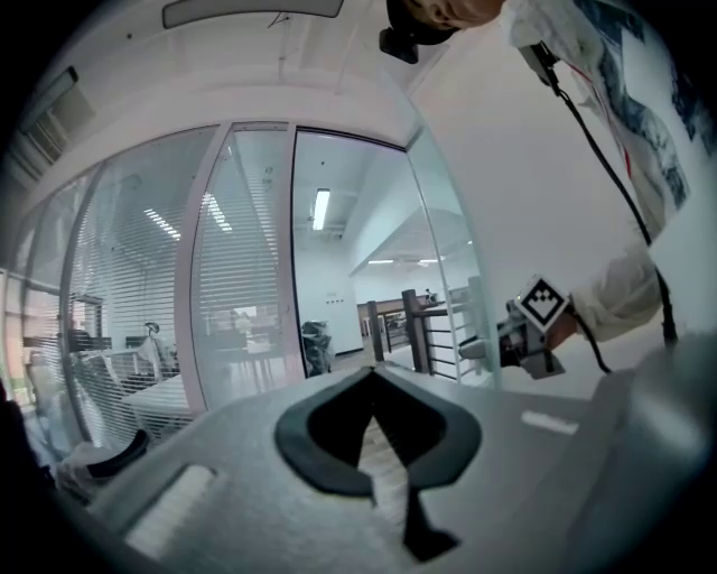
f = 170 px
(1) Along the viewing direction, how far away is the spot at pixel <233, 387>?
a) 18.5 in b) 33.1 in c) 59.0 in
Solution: a) 18.5 in
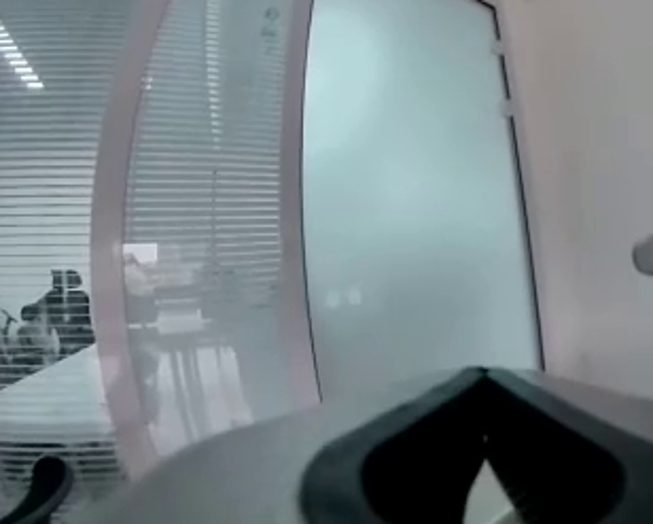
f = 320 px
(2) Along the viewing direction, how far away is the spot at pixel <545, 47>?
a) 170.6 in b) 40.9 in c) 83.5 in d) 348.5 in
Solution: b) 40.9 in
